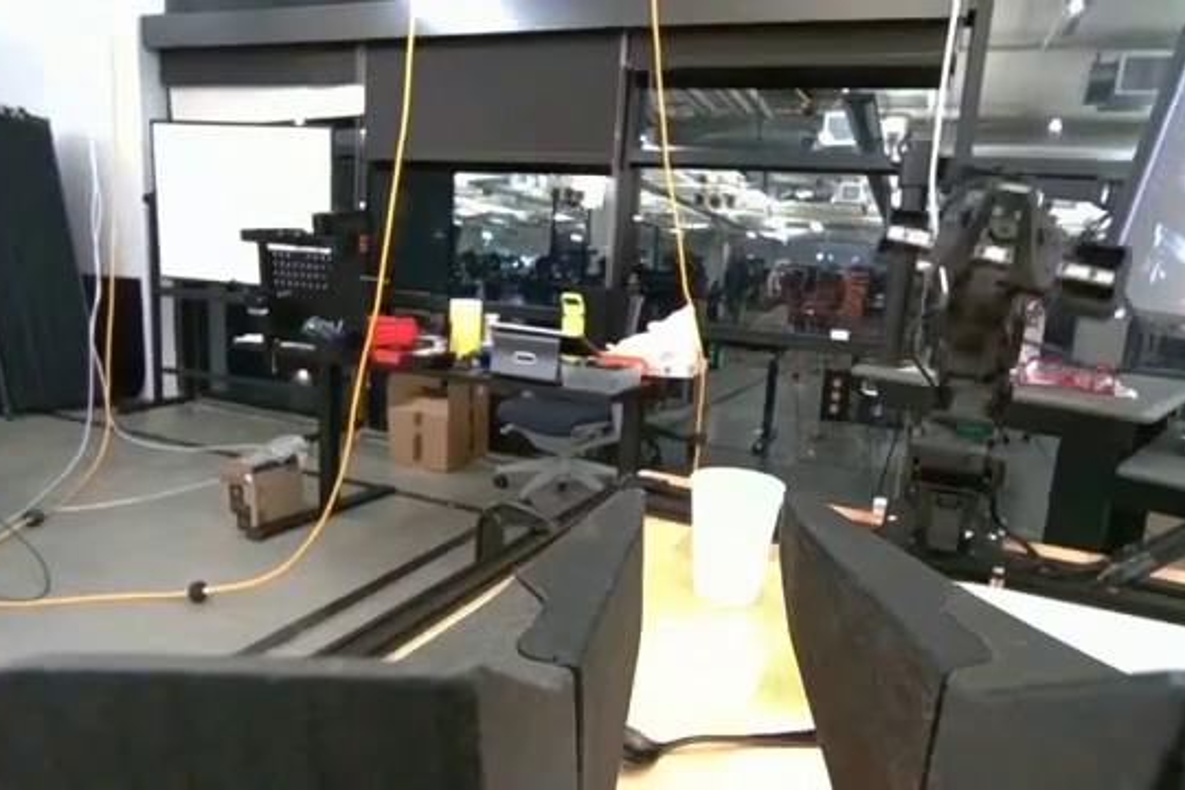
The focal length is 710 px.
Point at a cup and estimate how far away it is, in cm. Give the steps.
Pixel: (734, 538)
Edge pixels: (737, 468), (737, 606)
Size in the image = 606 − 468 = 138 px
Actual size ≈ 12.1 cm
Distance = focal length × actual size ÷ size in the image = 710 × 12.1 ÷ 138 = 62.3 cm
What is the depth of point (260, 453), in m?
2.887
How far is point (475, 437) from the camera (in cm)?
392.5
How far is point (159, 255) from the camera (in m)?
3.891
